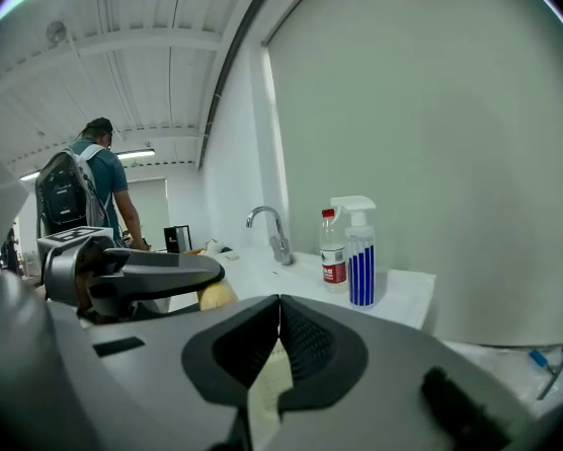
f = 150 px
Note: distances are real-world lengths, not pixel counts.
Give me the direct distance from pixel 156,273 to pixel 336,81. About 86.1 centimetres
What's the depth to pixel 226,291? About 10.8 centimetres
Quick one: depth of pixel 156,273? About 8.3 centimetres
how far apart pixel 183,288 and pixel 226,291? About 3.1 centimetres
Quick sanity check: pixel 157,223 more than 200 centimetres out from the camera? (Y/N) Y
